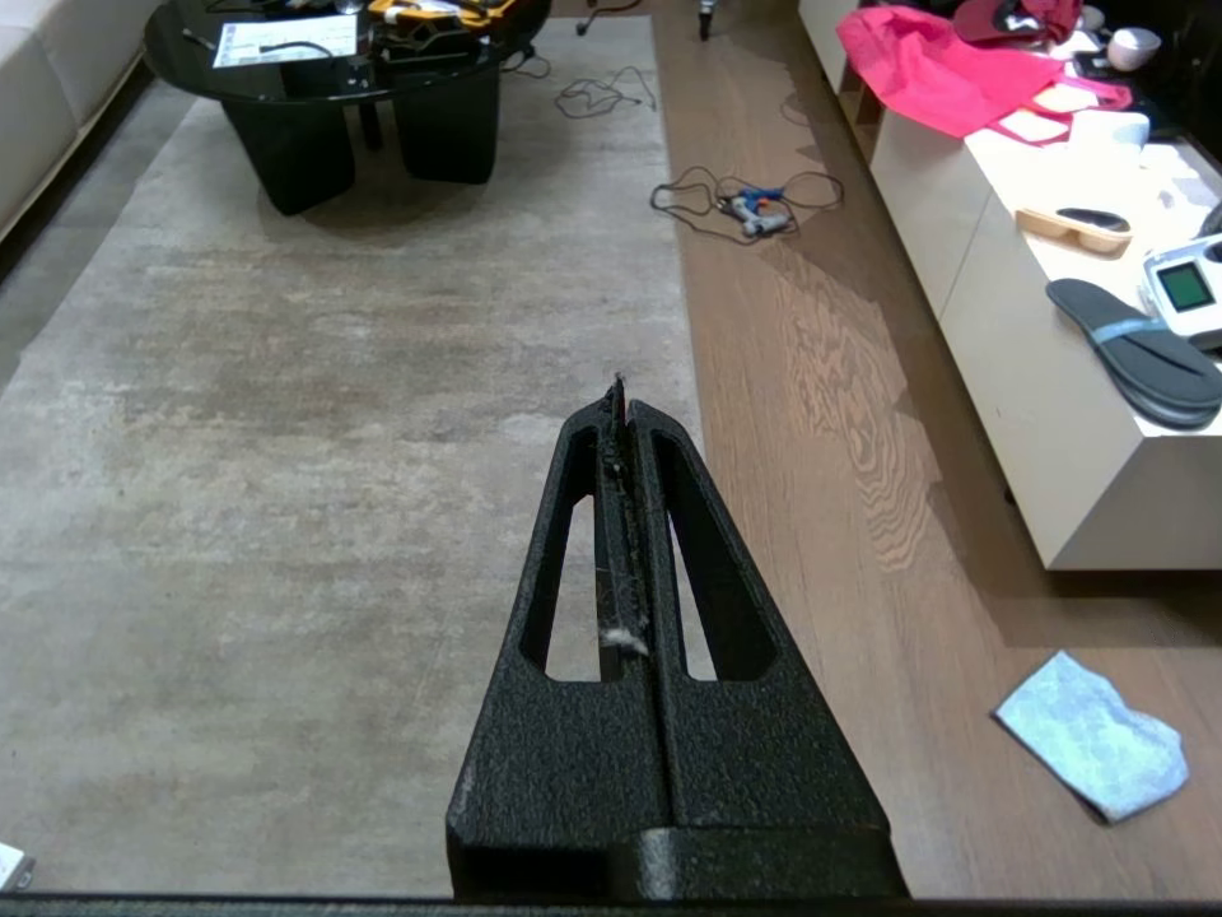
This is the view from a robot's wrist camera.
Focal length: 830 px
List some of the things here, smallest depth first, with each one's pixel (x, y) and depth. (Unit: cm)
1. light blue cloth: [1120, 759], 111.1 cm
2. pink fabric bag: [914, 61], 158.9 cm
3. black cable: [718, 190], 210.5 cm
4. black cable: [602, 97], 245.1 cm

